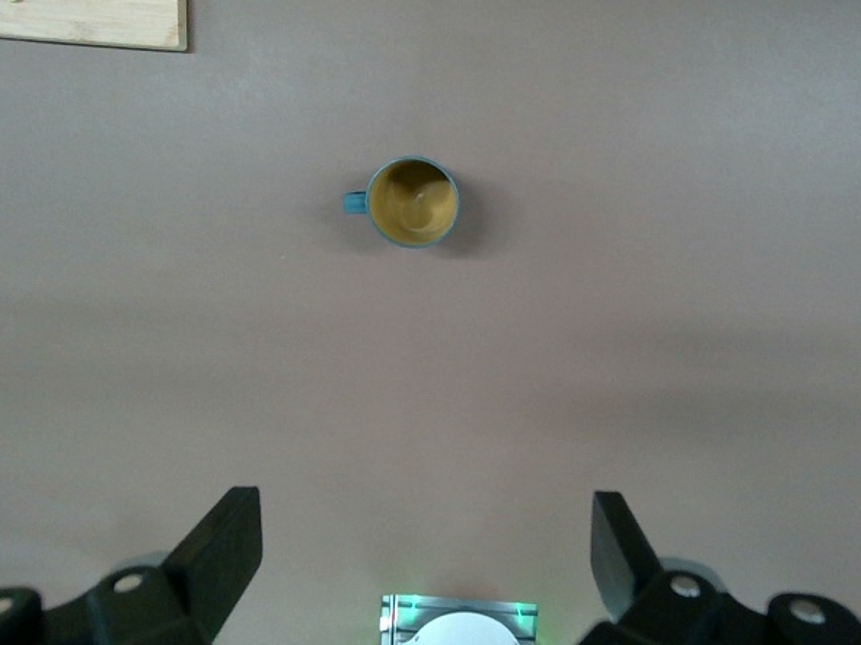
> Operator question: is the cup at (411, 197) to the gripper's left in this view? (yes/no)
yes
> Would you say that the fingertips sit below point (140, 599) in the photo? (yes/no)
no
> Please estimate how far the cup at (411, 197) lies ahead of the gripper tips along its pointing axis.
approx. 43.2cm
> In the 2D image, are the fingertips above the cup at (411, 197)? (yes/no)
no
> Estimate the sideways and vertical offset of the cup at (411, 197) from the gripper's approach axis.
4.3cm to the left, 11.4cm up
